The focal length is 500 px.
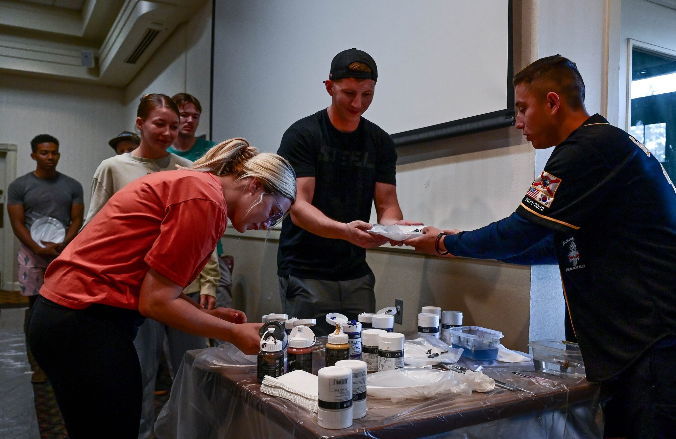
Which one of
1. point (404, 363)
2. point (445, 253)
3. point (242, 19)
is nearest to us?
point (404, 363)

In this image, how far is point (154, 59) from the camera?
7062 mm

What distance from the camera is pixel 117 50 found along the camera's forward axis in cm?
689

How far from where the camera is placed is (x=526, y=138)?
169 centimetres

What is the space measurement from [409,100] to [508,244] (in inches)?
49.6

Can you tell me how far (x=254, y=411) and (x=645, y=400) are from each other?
0.93m

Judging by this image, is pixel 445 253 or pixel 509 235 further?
pixel 445 253

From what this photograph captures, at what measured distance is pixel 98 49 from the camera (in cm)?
827

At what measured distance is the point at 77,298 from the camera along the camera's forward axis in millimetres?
1173

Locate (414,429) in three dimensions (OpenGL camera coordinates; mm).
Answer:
(156, -429, -1028)

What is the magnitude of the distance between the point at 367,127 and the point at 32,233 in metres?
3.05

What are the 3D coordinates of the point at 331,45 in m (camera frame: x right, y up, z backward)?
(-0.04, 1.08, -3.12)

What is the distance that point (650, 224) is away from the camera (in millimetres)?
1249

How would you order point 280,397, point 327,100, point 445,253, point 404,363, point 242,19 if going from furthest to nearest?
point 242,19 → point 327,100 → point 445,253 → point 404,363 → point 280,397

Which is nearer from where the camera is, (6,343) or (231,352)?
(231,352)

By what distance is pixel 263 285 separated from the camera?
12.6 ft

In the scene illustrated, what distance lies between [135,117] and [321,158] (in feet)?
21.8

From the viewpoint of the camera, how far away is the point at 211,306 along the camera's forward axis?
243 centimetres

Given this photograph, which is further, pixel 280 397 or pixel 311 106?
pixel 311 106

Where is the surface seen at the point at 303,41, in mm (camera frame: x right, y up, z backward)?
(-236, 1212, -3432)

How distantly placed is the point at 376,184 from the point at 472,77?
1.99 feet

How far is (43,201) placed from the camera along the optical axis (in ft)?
13.1

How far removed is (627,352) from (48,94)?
9338 mm
